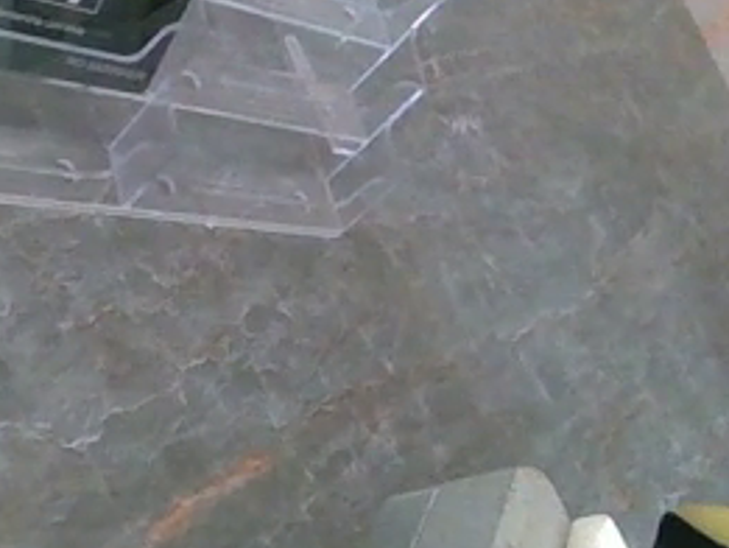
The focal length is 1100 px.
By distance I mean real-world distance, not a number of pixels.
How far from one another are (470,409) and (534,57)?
0.795 feet

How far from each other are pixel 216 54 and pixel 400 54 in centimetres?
15.9

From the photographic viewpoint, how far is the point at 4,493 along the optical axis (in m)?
0.254

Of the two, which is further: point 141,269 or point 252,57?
point 252,57

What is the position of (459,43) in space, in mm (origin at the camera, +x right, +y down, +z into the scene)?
(44, -109, 526)

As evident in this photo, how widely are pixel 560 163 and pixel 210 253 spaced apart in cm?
25.4

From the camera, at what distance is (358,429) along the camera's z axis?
0.359m

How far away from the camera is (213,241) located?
1.126 ft

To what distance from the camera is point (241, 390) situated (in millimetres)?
327

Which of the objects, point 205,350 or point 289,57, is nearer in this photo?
point 205,350

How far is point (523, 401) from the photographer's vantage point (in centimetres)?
43.5

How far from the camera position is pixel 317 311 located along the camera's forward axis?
36.7 cm

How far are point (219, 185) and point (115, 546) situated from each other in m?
0.125

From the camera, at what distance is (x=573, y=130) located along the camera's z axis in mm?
577

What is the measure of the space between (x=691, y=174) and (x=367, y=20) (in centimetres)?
34.8

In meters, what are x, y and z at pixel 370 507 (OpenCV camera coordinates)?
(0.000, 0.070, 0.348)

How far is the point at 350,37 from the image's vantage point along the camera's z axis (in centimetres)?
37.4

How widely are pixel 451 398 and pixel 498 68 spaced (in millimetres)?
204

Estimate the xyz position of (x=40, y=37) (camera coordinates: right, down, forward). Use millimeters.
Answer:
(-82, -60, 269)

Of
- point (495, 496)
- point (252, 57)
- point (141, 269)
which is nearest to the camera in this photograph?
point (495, 496)

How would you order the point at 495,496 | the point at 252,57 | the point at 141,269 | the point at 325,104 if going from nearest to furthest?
the point at 495,496 < the point at 141,269 < the point at 252,57 < the point at 325,104

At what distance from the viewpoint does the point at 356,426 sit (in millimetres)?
359
